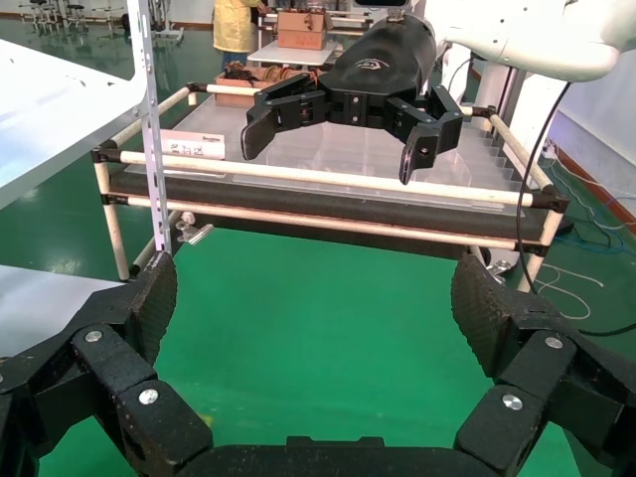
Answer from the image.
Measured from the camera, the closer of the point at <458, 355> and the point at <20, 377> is the point at <20, 377>.
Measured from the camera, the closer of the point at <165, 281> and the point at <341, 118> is the point at <165, 281>.
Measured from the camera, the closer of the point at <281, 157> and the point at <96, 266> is the point at <281, 157>.
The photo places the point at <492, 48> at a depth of 54.5 cm.
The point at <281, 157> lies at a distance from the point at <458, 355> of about 69.8 cm.
